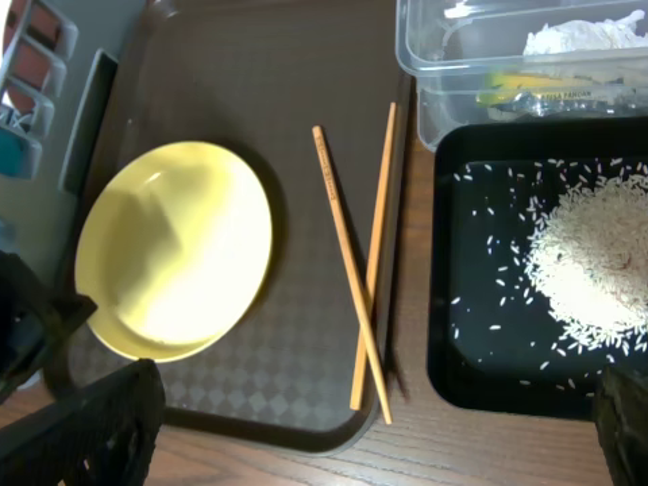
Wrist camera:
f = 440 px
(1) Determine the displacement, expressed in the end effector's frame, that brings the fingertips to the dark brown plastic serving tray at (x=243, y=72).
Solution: 12.4 cm to the left; 4.5 cm up; 36.8 cm forward
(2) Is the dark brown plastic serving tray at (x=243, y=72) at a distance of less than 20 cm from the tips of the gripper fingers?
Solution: No
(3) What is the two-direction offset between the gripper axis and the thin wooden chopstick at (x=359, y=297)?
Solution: 1.1 cm to the left; 10.0 cm down
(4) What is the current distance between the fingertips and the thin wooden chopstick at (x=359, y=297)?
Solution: 22.8 cm
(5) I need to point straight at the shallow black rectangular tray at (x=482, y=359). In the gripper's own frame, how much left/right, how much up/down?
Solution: 7.4 cm to the right; 12.6 cm down
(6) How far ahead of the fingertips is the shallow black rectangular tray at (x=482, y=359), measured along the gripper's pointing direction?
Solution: 16.6 cm
